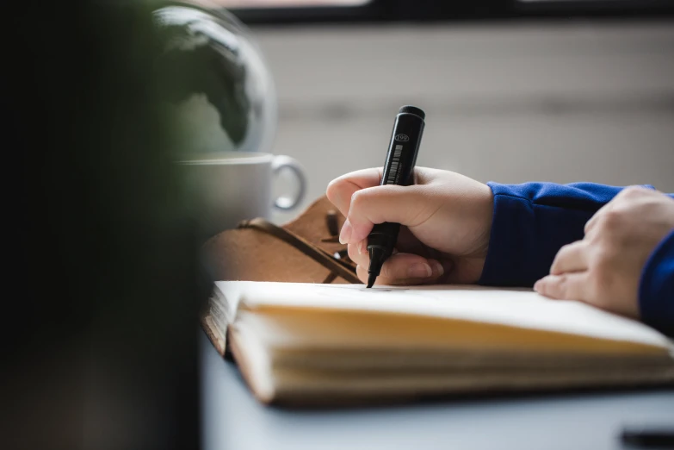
**Looking at this photo, what's the depth of the spot at pixel (454, 191) (inches)? Leave out the unit.**
28.1

**How far apart are the spot at pixel (21, 247) and the white mug near (238, 187) in real space, point to point (inches)? Leave out the unit.**
16.3

**Which of these is closer to the viewer: the spot at pixel (28, 325) or the spot at pixel (535, 202)?**
spot at pixel (28, 325)

